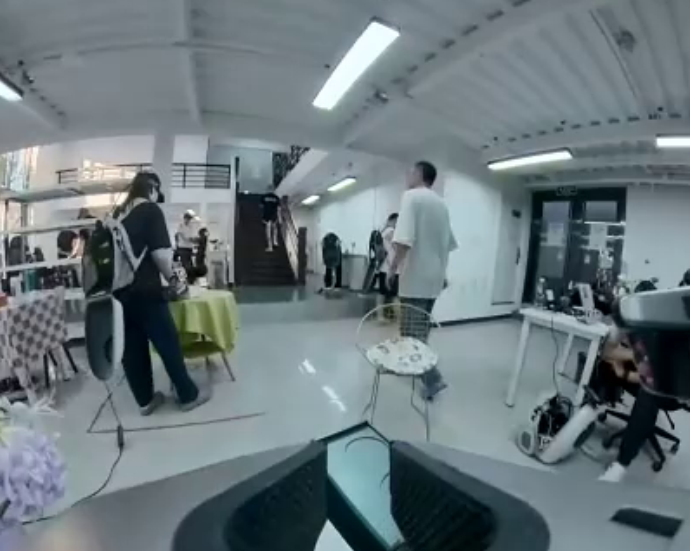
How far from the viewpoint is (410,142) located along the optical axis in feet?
12.723

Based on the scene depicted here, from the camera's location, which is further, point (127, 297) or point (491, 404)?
point (491, 404)

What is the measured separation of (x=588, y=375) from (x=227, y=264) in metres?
5.935

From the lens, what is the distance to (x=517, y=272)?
4.597m

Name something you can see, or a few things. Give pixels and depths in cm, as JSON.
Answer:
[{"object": "open box", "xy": [361, 479], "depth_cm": 33.8}]

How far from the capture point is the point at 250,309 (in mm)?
3665

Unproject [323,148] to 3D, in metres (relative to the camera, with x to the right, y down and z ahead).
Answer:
(-0.331, -1.892, 3.757)

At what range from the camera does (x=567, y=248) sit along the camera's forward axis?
398.0 cm

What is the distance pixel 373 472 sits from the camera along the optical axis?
35.4 centimetres

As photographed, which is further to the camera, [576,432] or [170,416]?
[170,416]

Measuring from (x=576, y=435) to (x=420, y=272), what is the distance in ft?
4.597

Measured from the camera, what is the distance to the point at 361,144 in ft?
12.915

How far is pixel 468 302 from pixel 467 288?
246 millimetres

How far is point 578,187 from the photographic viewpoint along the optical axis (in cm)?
371.7

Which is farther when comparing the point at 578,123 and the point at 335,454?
the point at 578,123

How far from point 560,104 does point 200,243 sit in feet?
17.698

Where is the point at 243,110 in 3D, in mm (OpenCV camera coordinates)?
(-1305, -2150, 3064)

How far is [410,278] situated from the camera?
1.859 metres
